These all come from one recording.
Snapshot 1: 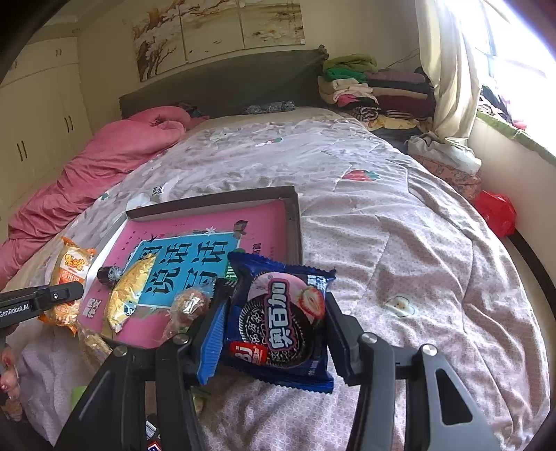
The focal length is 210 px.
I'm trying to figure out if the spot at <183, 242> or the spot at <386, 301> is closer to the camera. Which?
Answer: the spot at <386, 301>
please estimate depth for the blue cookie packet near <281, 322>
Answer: 95mm
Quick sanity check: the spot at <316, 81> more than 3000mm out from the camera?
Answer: no
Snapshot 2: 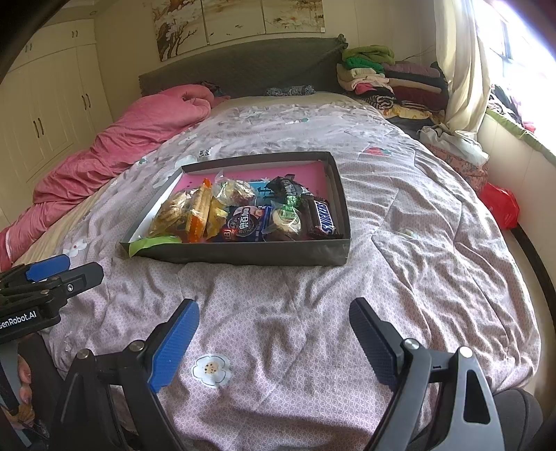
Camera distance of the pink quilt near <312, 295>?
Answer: 202mm
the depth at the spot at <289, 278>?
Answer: 220mm
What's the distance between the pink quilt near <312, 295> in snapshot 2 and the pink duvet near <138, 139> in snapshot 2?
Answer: 840mm
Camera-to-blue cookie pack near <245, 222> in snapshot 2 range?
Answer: 246mm
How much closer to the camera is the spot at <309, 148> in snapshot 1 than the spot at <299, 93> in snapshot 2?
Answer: 866mm
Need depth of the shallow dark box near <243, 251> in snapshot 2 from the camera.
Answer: 222mm
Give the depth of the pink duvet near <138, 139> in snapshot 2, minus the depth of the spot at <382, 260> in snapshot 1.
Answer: 422mm
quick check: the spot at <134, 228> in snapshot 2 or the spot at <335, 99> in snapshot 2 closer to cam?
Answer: the spot at <134, 228> in snapshot 2
